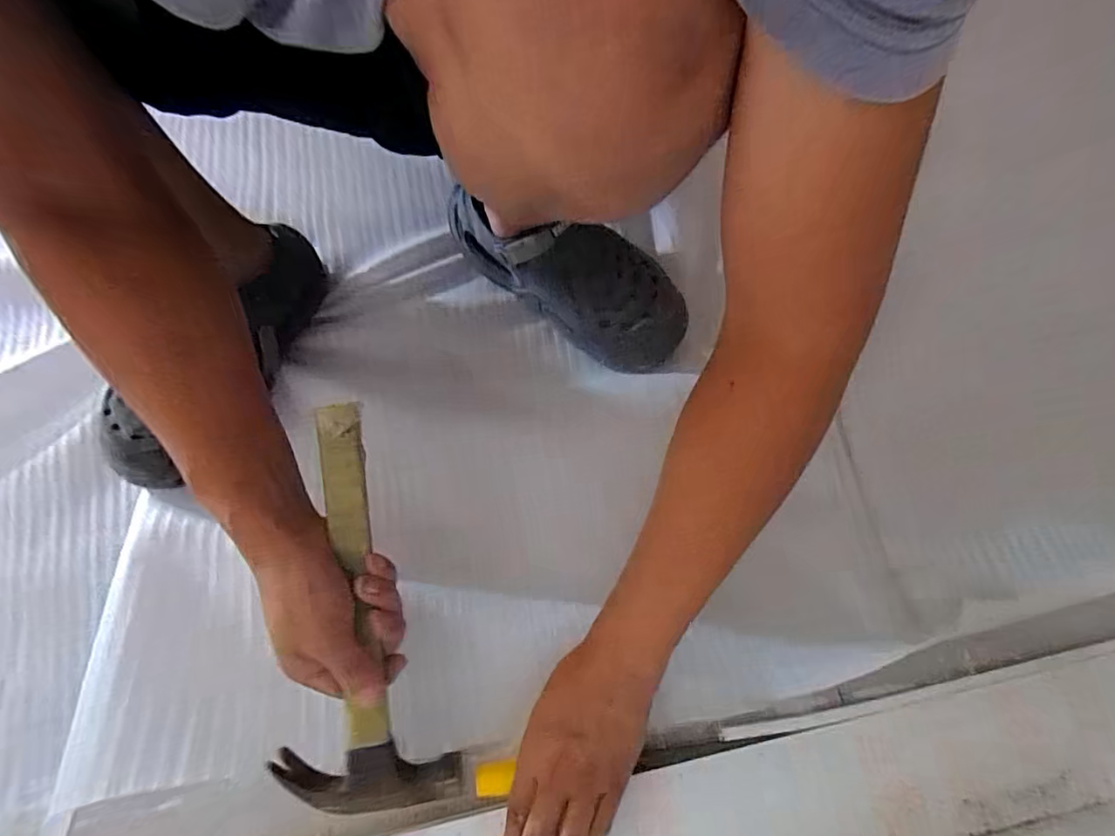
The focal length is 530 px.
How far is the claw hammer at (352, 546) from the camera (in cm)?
38.0
